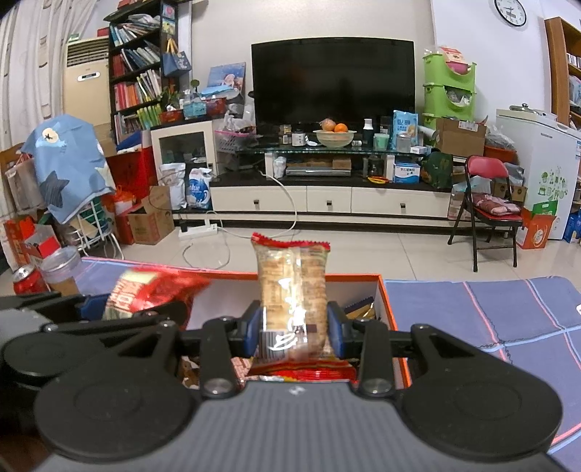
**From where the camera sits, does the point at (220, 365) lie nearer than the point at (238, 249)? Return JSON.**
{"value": true}

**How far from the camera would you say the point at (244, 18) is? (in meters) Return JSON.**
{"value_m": 1.54}

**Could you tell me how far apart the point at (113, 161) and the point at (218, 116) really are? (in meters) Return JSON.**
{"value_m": 0.82}

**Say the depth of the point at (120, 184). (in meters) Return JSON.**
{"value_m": 1.58}

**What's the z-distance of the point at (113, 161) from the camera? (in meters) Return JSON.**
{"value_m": 1.49}

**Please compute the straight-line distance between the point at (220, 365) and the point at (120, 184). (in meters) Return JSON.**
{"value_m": 2.00}

